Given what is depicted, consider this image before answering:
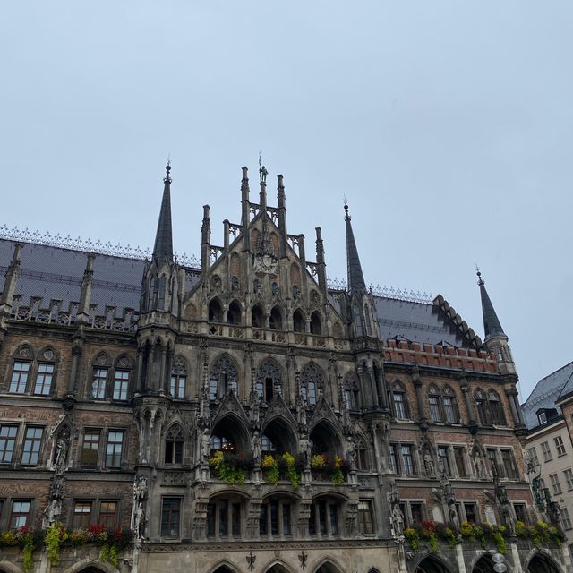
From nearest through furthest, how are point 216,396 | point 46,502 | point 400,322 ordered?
1. point 46,502
2. point 216,396
3. point 400,322

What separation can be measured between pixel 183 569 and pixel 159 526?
232 centimetres

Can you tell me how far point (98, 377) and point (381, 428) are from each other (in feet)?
56.3

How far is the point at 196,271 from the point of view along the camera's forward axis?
3750cm

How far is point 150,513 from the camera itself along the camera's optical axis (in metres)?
28.9

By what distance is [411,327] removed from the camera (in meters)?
47.6

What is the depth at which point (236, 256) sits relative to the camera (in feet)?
127

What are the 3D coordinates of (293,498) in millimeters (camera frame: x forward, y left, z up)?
(31531, -365, -11504)

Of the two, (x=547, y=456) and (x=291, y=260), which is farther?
(x=547, y=456)

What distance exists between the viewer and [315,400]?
3588 centimetres

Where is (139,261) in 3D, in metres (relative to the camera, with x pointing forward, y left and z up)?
(42.56, 10.80, 1.81)

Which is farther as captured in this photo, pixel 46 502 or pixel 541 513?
pixel 541 513

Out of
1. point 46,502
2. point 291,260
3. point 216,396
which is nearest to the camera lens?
point 46,502

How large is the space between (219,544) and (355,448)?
33.3 ft

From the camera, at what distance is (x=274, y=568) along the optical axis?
3095 cm

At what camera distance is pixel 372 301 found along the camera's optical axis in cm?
4022

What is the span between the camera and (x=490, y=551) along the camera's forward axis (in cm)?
3494

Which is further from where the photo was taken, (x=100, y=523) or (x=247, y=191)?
(x=247, y=191)

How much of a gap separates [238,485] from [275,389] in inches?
250

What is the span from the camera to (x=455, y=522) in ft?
118

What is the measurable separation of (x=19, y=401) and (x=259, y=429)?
41.4ft

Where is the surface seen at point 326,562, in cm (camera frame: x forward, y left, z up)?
(3108, -213, -1479)

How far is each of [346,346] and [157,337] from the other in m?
12.7
